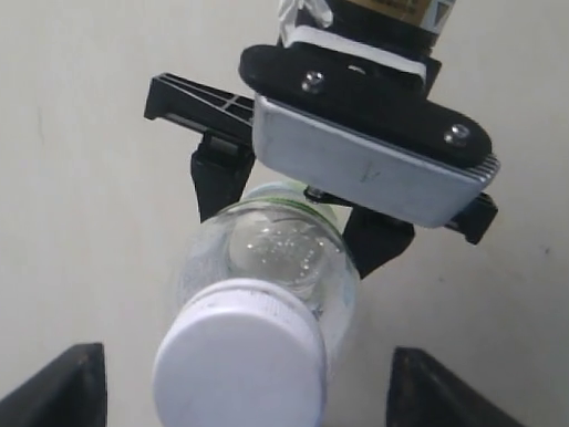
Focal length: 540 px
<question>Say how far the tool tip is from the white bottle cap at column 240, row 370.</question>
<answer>Something like 0.2 inches.</answer>
